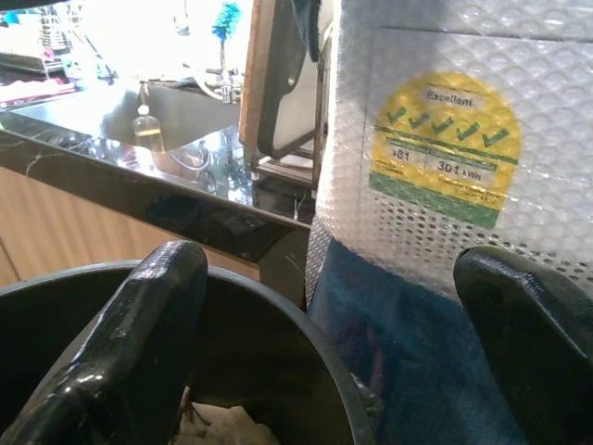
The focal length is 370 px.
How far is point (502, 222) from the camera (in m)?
0.21
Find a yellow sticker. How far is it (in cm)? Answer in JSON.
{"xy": [447, 134], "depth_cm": 20.6}
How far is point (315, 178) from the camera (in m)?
0.52
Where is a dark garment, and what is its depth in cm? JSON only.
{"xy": [406, 338], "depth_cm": 31.4}
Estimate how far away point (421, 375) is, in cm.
31.8
